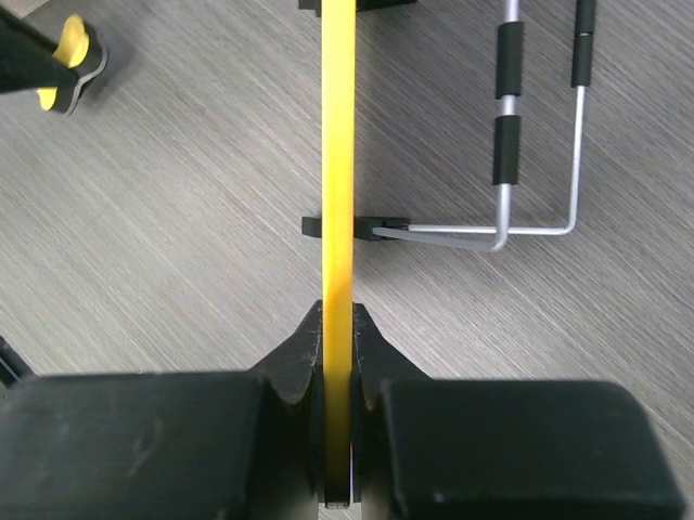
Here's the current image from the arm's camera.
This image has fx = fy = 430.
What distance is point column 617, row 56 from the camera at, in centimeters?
24.6 centimeters
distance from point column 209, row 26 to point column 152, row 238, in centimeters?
17.2 centimeters
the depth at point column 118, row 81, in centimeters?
34.0 centimeters
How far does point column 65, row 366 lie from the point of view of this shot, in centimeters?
40.2 centimeters
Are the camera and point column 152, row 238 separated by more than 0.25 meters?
Yes
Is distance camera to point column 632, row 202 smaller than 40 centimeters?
Yes
